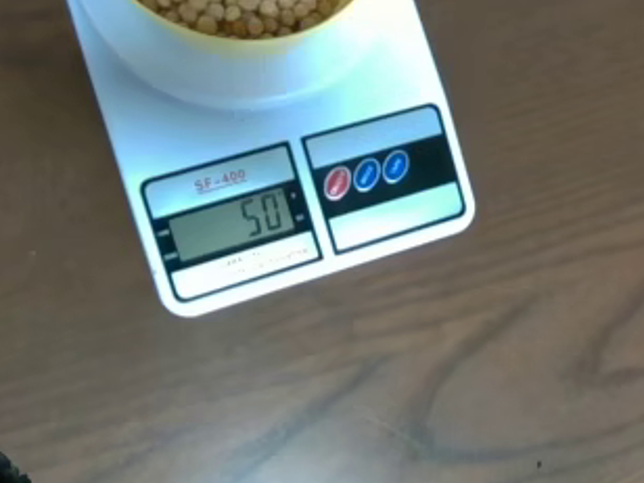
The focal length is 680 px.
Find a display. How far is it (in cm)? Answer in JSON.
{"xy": [231, 224], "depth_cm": 30.0}
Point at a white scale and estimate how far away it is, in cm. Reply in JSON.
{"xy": [285, 189], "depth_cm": 30.6}
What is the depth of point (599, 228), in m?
0.357
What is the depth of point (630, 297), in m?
0.357
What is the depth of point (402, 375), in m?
0.328
